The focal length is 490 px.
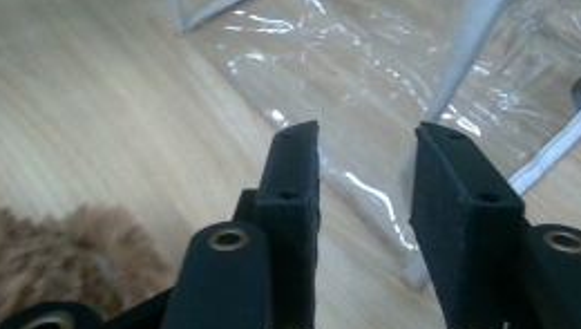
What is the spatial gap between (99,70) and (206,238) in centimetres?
30.9

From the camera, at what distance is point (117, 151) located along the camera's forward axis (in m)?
0.303

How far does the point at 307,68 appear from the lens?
1.074 ft

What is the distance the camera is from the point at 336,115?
0.303m

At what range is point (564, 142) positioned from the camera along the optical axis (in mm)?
274

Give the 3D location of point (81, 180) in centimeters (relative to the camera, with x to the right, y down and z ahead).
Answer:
(-12.3, 0.9, 29.4)

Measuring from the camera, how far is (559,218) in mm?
253

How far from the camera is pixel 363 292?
242 mm

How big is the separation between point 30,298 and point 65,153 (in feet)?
0.537

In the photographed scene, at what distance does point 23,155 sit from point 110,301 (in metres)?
0.165

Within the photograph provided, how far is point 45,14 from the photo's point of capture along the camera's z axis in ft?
1.258

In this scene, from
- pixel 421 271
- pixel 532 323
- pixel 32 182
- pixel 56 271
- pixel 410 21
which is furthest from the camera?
pixel 410 21

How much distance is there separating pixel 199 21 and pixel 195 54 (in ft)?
0.107

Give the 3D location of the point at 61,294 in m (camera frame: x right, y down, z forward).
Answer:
(-0.077, 0.043, 0.169)

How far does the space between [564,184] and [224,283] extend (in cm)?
25.9

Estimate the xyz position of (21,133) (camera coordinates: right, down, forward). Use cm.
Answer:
(-17.1, -2.0, 31.8)

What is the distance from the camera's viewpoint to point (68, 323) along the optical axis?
0.059 m

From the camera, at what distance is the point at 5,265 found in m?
0.165

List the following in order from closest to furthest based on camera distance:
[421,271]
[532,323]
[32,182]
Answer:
[532,323] < [421,271] < [32,182]

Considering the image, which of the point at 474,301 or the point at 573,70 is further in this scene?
the point at 573,70

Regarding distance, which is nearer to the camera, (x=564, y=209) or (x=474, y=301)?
(x=474, y=301)

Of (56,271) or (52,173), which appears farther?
(52,173)

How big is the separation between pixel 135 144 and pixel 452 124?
19.5 cm
